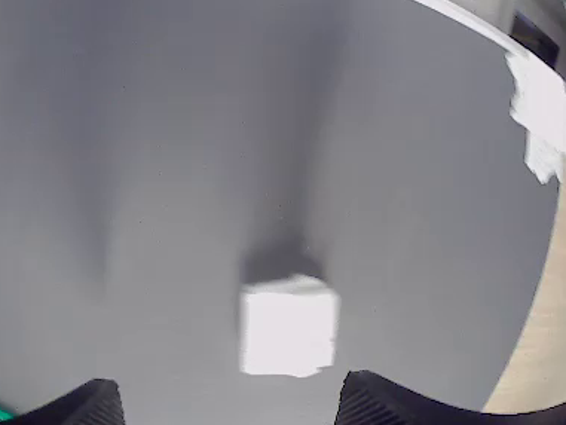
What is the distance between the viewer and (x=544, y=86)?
12.3cm

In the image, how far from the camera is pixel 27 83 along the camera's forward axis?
10.2 cm

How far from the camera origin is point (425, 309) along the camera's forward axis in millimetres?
121

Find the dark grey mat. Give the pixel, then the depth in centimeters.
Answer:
[134,132], 10.7 centimeters

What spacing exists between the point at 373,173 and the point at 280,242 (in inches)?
1.27

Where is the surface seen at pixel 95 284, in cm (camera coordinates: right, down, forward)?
(-5.2, 2.2, 10.9)

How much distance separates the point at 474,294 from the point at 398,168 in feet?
0.178

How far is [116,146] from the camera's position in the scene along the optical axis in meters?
0.107

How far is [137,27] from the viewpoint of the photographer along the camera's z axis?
105 mm

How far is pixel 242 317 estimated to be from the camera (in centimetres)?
11.4

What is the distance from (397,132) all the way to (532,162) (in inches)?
2.51

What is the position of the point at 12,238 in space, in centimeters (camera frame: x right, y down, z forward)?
(-8.2, 1.0, 10.4)

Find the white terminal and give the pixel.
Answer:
(288, 327)

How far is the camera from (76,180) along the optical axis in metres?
0.106

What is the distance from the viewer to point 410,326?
121 mm

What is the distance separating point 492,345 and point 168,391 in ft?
0.387
